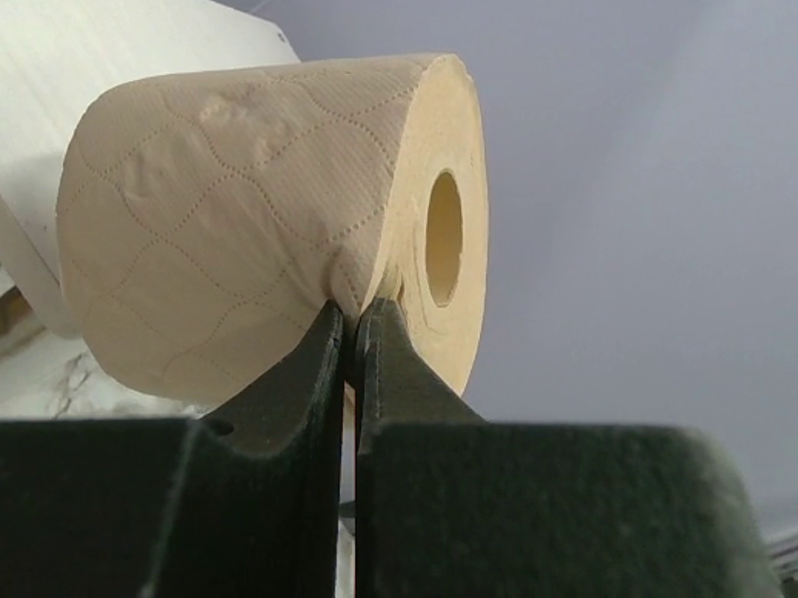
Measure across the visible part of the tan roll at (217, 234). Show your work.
Physical size ≈ 14.0 cm
Edge pixels: (59, 242), (486, 221)
Size in pixels = √((486 − 59)² + (242 − 221)²) = 428 px
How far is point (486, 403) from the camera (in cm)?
86.7
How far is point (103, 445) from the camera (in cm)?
3.3
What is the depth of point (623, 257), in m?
0.789
